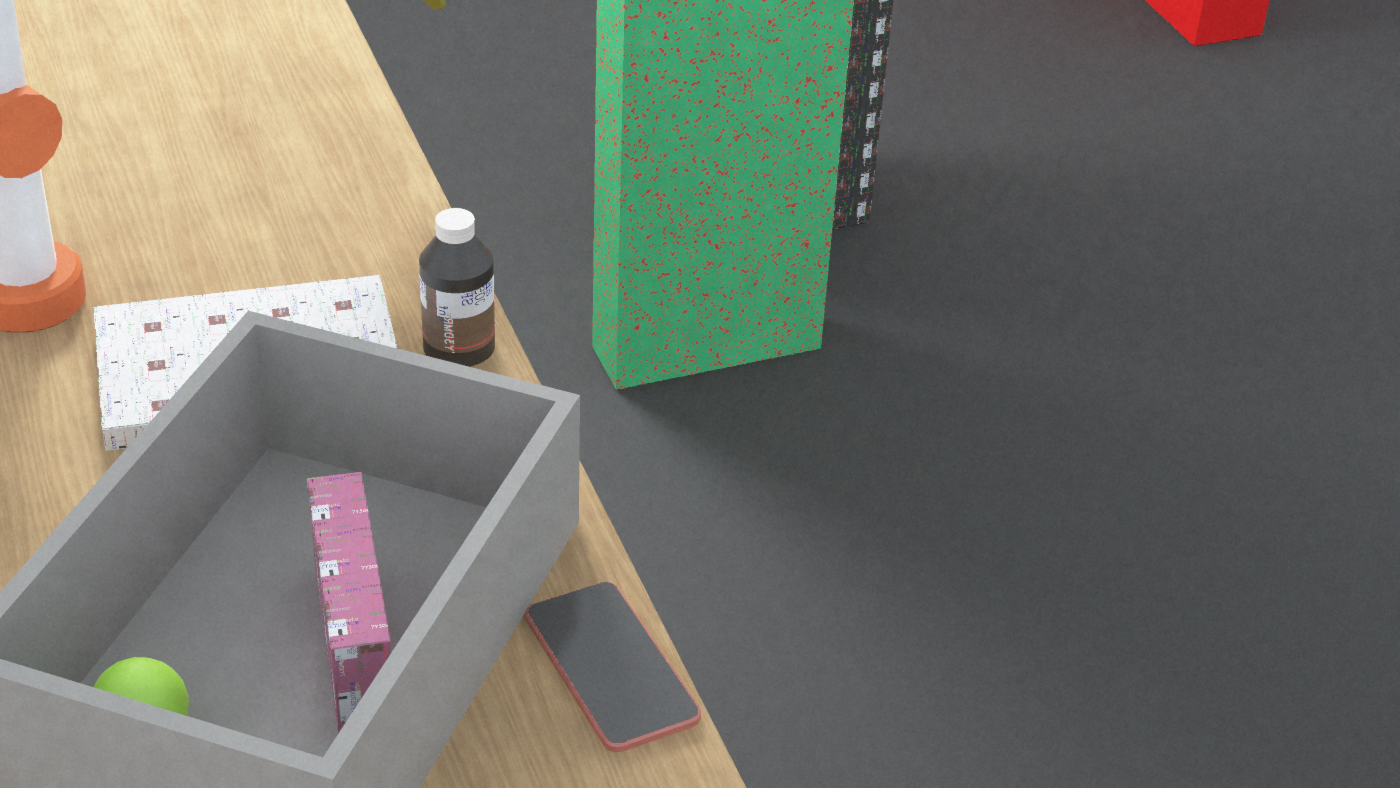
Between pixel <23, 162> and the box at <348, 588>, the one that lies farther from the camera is pixel <23, 162>.
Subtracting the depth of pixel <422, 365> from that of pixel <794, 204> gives 1.3 m.
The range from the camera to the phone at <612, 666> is 1.5 m.
